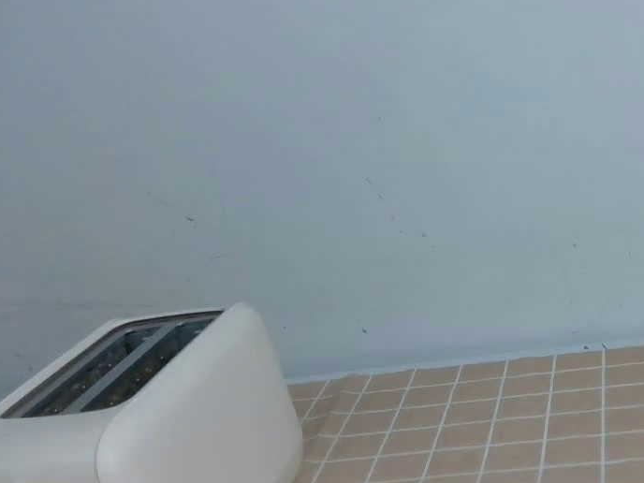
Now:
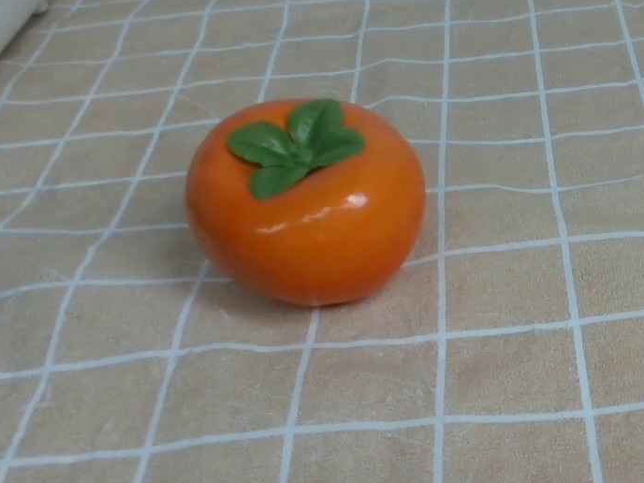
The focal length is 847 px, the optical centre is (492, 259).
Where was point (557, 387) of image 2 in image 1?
out of view
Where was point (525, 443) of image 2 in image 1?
out of view
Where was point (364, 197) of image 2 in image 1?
out of view
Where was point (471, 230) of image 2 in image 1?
out of view
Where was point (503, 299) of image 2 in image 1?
out of view
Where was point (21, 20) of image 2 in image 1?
out of view
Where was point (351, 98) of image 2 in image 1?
out of view
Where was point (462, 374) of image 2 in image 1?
out of view
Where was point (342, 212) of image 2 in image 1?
out of view
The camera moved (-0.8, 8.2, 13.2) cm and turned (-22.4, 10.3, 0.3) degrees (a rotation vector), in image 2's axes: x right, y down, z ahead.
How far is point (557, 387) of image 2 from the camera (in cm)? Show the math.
Match in image 1: out of view, so can't triangulate
Estimated depth ≈ 29.3 cm
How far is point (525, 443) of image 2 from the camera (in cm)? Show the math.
Match in image 1: out of view, so can't triangulate
Estimated depth ≈ 27.8 cm
